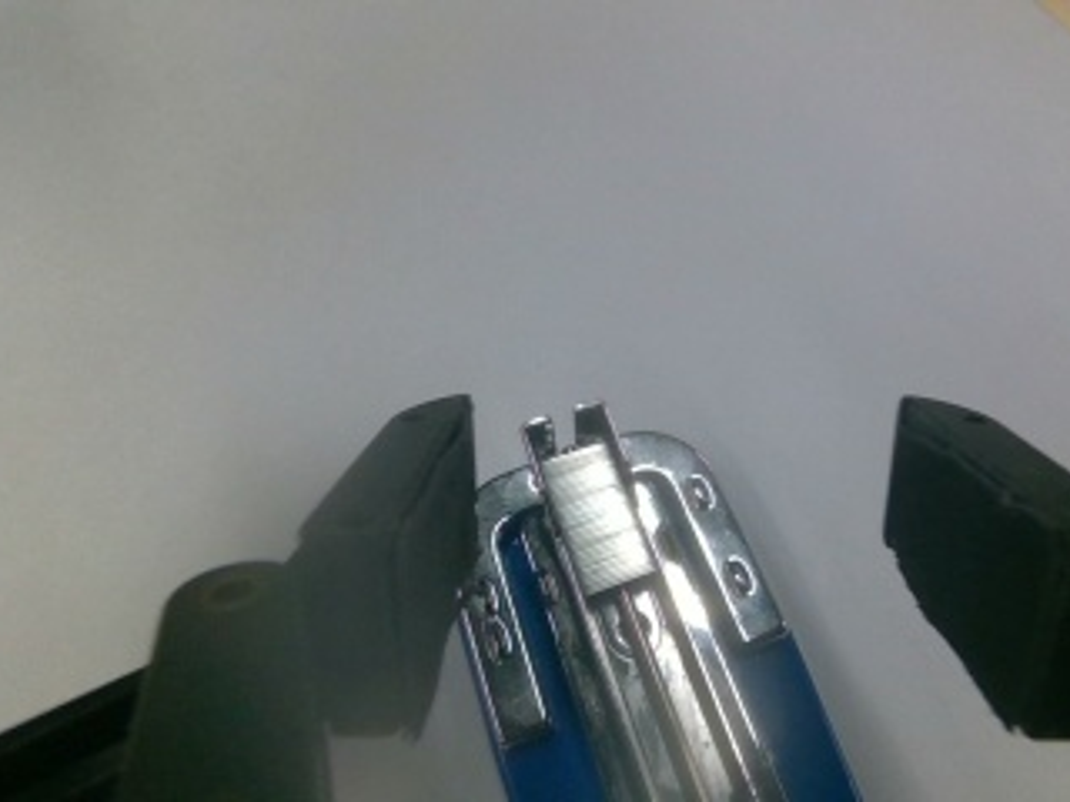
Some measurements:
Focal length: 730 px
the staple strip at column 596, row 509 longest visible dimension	23 millimetres
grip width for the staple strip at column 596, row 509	12 millimetres
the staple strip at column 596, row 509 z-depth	118 millimetres
